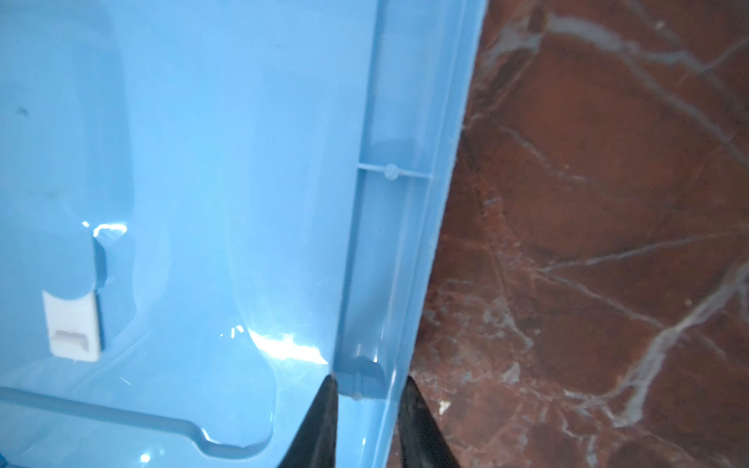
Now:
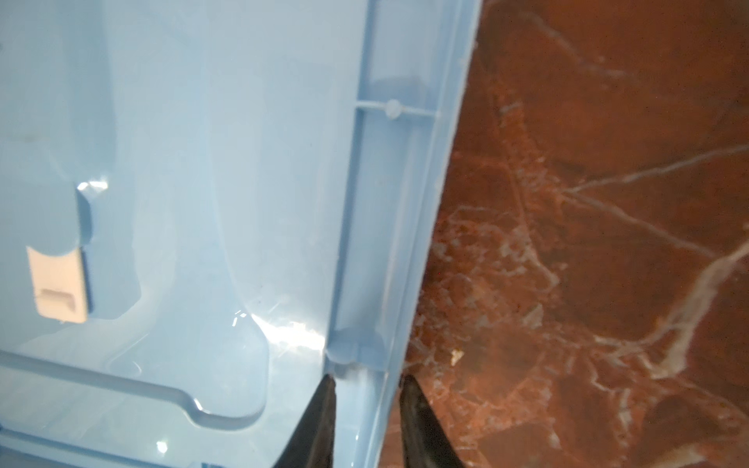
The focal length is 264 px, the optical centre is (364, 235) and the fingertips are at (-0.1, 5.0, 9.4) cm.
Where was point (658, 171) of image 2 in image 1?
[615, 257]
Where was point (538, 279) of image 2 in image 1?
[515, 342]
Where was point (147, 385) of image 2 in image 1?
[155, 418]
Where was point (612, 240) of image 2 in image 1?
[578, 311]
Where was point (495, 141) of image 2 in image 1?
[478, 227]
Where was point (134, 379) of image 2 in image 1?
[142, 412]
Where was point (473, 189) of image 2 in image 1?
[459, 266]
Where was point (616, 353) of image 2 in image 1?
[583, 405]
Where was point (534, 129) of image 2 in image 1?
[511, 219]
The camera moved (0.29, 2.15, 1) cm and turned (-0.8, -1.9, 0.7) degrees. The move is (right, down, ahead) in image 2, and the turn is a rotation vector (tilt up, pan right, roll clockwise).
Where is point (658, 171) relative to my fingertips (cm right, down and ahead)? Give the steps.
In image 1: (615, 257)
Lens distortion: small
Without the rotation = (615, 257) rotated by (0.8, 1.9, -0.7) degrees = (632, 251)
Parallax in y = 251 - 171 = 80 px
Pixels from centre = 251 - 235 = 16 px
Depth = (focal length * move down - pixels from centre * move ahead) / parallax = (264 * 2.15 - 16 * 1) / 80 = (567.6 - 16) / 80 = 551.6 / 80 = 6.9 cm
Right of the camera = (x - centre x) * depth / focal length = (658 - 364) * 6.9 / 264 = 7.7 cm
Down from the camera = (y - centre y) * depth / focal length = (171 - 235) * 6.9 / 264 = -1.7 cm
From the fingertips = (right, down, depth) - fingertips = (7.7, -1.7, 6.9) - (-0.1, 5.0, 9.4) = (7.8, -6.7, -2.5) cm
Is that point where the fingertips would close? no
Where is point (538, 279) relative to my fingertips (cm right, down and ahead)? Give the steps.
In image 1: (515, 342)
Lens distortion: small, but non-square pixels can throw off triangulation
Estimated depth: about 8.7 cm
Right of the camera = (x - centre x) * depth / focal length = (538 - 364) * 8.7 / 264 = 5.7 cm
Down from the camera = (y - centre y) * depth / focal length = (279 - 235) * 8.7 / 264 = 1.4 cm
From the fingertips = (right, down, depth) - fingertips = (5.7, 1.4, 8.7) - (-0.1, 5.0, 9.4) = (5.8, -3.6, -0.7) cm
Is that point where the fingertips would close? no
